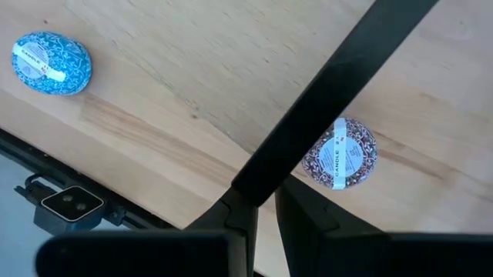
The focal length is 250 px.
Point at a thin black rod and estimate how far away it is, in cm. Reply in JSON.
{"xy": [393, 16], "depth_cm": 6.4}
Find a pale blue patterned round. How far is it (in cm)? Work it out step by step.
Position in the image: (50, 58)
Endpoints: (51, 32), (51, 94)
Size in the image = 94 - 32 = 62 px
Actual size ≈ 5.9 cm
Depth = focal length * actual size / size in the image = 250 * 5.9 / 62 = 23.8 cm
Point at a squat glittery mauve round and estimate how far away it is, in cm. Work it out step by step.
Position in the image: (322, 161)
Endpoints: (321, 183), (368, 129)
Size in the image = sqrt((368 - 321)^2 + (183 - 129)^2) = 72 px
Actual size ≈ 5.5 cm
Depth = focal length * actual size / size in the image = 250 * 5.5 / 72 = 19.1 cm
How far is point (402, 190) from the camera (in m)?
0.229
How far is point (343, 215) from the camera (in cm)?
6.5
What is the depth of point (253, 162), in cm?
8.1
